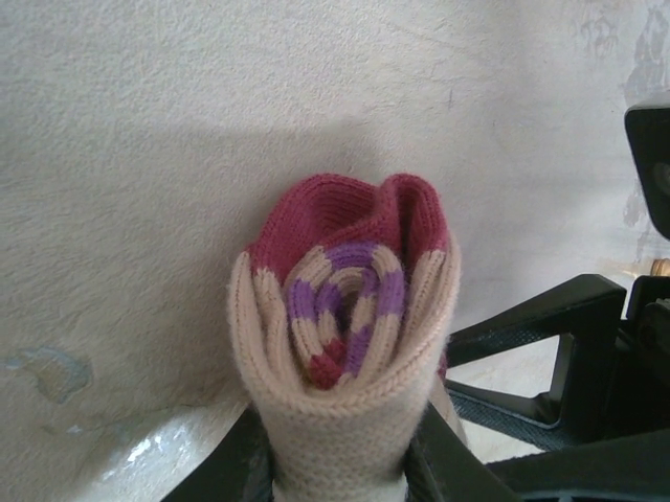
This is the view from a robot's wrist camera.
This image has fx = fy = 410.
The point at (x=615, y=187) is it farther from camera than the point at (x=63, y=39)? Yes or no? Yes.
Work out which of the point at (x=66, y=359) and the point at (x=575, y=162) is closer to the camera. The point at (x=66, y=359).
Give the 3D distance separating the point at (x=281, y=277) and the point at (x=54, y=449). About 0.056 m.
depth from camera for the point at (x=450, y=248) About 0.084 m.
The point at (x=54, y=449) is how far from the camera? About 0.080 m.
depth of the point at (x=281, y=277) About 0.084 m.
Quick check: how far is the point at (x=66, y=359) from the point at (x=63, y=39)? About 0.059 m.
